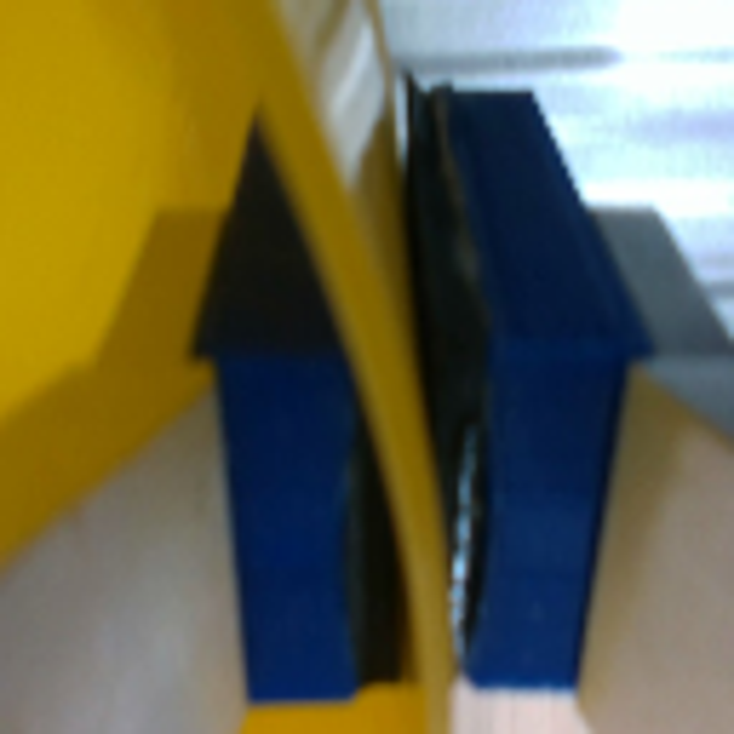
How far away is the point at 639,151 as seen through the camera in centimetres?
13.8

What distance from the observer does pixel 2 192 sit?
0.130 meters

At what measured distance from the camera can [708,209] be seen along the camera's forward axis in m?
0.143

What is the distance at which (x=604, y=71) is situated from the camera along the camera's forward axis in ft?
0.434

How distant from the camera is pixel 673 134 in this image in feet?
0.451

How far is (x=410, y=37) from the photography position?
5.08 inches

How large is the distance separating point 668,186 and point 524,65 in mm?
35

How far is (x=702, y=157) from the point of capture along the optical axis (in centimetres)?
13.9

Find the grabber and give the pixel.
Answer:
[410,432]

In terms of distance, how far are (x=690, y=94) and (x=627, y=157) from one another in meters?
0.014

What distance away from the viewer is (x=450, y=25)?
129 millimetres

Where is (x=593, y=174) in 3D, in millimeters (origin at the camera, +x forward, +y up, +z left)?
(140, 28, -44)

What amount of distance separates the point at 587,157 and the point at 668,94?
1.6 centimetres

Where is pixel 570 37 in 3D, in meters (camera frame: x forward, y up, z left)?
(0.130, 0.045, -0.037)

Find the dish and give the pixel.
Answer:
(117, 232)
